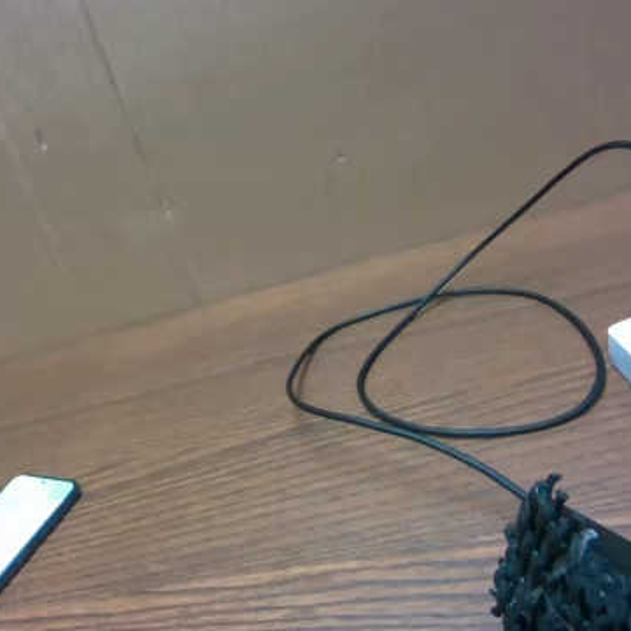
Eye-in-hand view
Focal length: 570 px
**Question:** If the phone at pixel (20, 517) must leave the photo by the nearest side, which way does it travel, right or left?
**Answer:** Left

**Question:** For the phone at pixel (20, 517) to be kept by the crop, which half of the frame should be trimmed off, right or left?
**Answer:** Right

